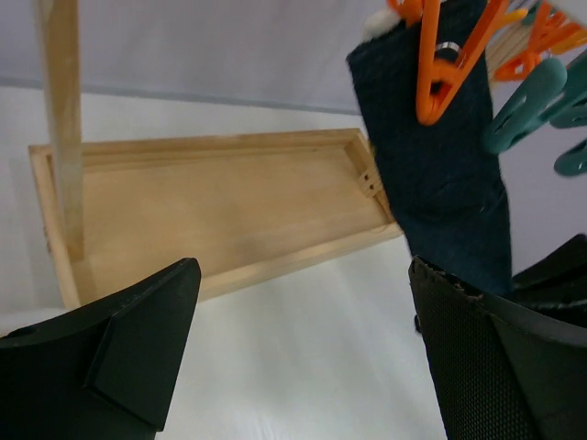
what is distance of point [49, 197] to the camera
Answer: roughly 409 mm
what is distance of point [537, 274] to the camera
Answer: roughly 279 mm
what is distance of point [374, 390] to the camera
Answer: roughly 527 mm
